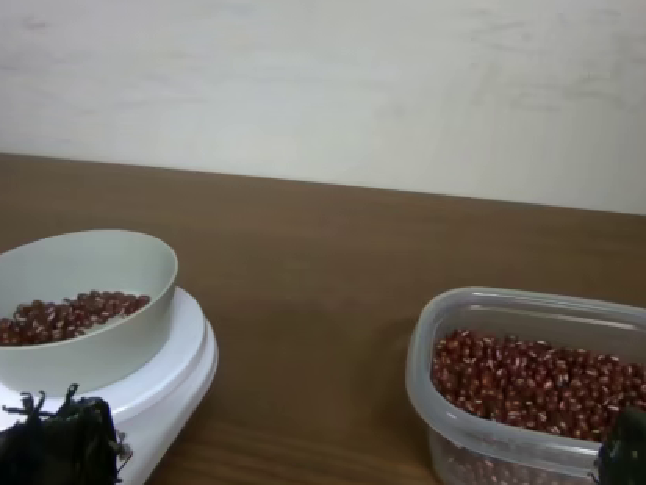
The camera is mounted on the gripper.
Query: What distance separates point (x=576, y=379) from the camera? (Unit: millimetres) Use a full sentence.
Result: Seen from the camera, point (x=576, y=379) lies at a depth of 277 millimetres.
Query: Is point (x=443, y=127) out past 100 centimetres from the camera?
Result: no
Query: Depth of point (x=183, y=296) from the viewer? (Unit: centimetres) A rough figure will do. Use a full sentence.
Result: The z-distance from the camera to point (x=183, y=296) is 36 centimetres.
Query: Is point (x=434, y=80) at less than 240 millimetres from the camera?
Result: no
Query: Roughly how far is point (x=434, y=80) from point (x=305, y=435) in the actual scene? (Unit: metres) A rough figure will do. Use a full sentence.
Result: In the real scene, point (x=434, y=80) and point (x=305, y=435) are separated by 0.41 metres, point to point.
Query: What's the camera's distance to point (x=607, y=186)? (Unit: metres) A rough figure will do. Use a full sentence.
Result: The estimated depth of point (x=607, y=186) from the camera is 0.55 metres.
